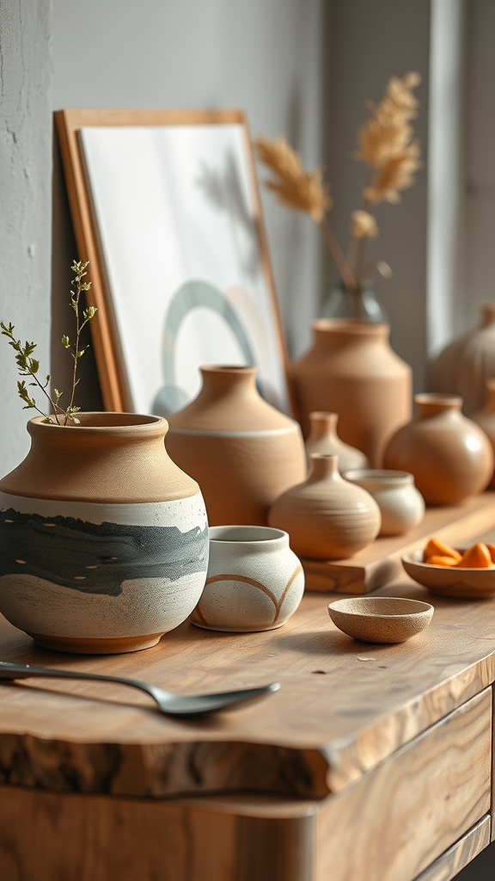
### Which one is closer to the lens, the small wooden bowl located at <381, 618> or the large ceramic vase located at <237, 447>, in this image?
The small wooden bowl

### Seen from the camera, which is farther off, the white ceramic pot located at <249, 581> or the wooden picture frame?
The wooden picture frame

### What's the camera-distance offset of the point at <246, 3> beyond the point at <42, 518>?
2.9 feet

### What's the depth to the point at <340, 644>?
5.8 feet

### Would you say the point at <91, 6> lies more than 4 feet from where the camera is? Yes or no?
Yes

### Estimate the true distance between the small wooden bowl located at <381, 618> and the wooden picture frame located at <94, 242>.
2.3 feet

